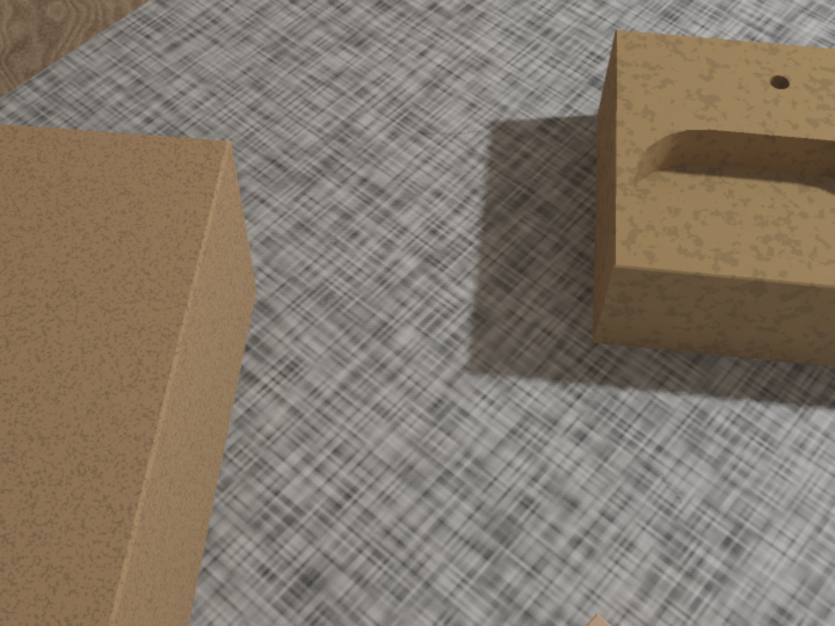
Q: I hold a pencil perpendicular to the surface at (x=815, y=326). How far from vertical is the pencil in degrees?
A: 90
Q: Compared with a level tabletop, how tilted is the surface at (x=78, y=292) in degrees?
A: 0
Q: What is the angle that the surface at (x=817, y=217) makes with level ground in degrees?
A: 0
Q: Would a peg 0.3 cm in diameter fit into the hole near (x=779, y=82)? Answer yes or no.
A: Yes.
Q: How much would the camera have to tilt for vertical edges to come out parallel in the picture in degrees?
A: 56
